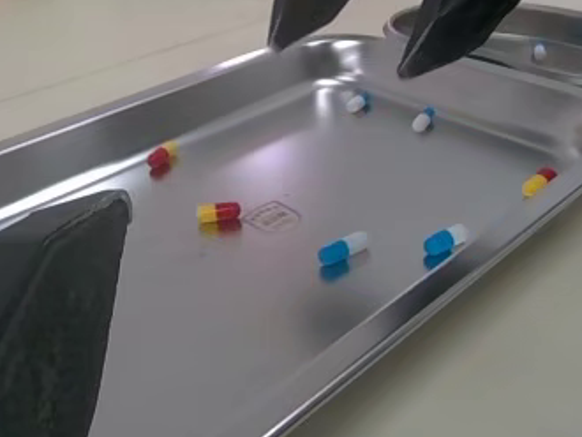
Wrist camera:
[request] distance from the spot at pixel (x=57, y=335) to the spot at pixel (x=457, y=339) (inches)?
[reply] 6.6 inches
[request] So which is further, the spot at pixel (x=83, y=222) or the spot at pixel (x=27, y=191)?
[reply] the spot at pixel (x=27, y=191)
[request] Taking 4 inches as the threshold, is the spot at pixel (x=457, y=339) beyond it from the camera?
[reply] yes
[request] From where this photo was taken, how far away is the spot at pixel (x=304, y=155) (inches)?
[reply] 13.2 inches
